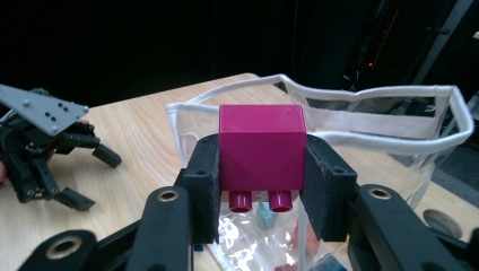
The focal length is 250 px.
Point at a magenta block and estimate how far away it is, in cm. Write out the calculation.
Location: (257, 168)
Endpoints: (220, 153), (304, 153)
Apparent span = 304 − 220 = 84 px
True span ≈ 2.8 cm
Depth = focal length × true span ÷ apparent span = 250 × 2.8 ÷ 84 = 8.3 cm
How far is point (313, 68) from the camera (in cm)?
166.9
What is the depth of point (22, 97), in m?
0.253
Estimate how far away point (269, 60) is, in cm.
165.0
